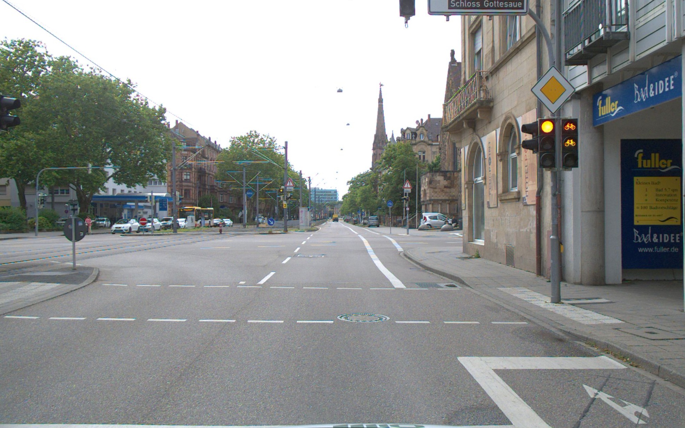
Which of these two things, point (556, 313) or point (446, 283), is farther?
point (446, 283)

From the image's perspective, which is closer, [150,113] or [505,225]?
[505,225]

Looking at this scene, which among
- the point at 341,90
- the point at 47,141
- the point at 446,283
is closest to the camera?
the point at 446,283

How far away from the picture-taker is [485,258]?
60.4 feet

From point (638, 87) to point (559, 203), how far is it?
3085mm

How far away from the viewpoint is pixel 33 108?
66.8 metres

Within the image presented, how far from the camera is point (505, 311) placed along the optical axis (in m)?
9.11

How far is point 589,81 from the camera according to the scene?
1154 cm

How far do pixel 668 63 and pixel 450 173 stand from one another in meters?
63.4

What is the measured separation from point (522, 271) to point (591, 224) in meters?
2.54

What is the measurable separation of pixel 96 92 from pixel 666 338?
69.5 metres

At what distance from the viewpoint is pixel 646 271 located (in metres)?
12.7

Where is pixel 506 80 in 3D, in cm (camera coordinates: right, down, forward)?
(449, -350, 1634)

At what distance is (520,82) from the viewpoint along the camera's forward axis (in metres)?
15.1

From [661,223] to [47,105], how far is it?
228 feet

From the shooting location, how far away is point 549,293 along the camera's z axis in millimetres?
11147

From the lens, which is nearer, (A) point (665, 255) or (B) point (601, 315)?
(B) point (601, 315)

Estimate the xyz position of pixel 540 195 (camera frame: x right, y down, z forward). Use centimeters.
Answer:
(452, -33, 1355)

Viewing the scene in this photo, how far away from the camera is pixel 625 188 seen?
40.5 feet

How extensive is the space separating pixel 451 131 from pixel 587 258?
11.3m

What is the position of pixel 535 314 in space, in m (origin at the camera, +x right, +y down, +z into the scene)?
(2.89, 1.53, 8.87)

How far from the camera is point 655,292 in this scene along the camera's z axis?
1072cm

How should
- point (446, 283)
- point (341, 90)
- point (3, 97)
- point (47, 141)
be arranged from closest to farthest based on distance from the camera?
point (3, 97)
point (446, 283)
point (341, 90)
point (47, 141)
